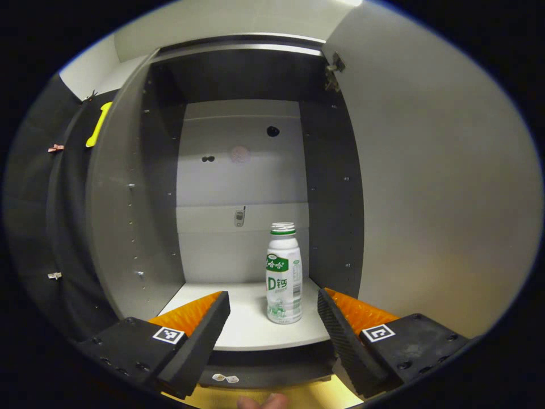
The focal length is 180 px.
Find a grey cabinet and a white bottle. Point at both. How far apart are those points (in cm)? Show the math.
Grey cabinet: at (137, 216), depth ≈ 24.8 cm
White bottle: at (284, 275), depth ≈ 25.4 cm
Difference in the image plane ≈ 26.8 cm
Depth difference = 25.4 - 24.8 = 0.6 cm
Distance = sqrt(difference in the image plane^2 + depth difference^2) = sqrt(26.8^2 + 0.6^2) = 26.8 cm
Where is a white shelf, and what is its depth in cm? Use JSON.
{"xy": [244, 329], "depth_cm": 23.7}
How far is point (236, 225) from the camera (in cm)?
46.2
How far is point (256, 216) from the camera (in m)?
0.472
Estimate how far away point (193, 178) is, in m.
0.452
